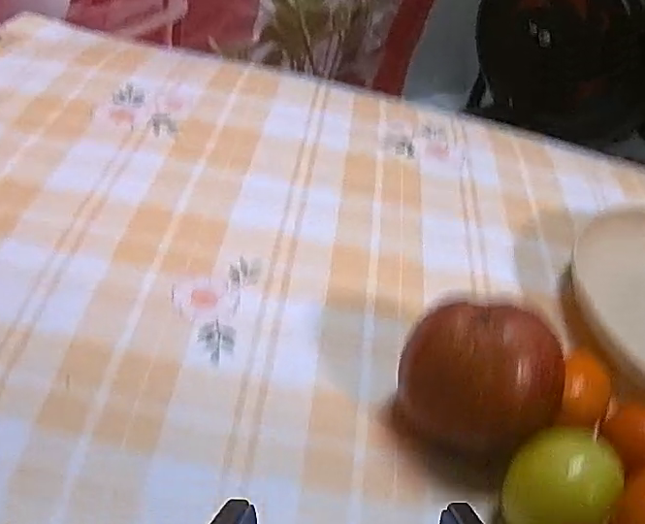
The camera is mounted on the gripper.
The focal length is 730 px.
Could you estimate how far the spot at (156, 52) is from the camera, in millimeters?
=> 541 mm
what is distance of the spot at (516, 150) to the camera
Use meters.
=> 0.530 m
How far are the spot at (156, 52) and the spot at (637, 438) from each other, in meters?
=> 0.440 m
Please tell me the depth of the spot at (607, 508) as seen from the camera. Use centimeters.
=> 24.0 cm
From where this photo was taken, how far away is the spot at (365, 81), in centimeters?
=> 110.4 cm
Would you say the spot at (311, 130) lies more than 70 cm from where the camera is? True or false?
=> False
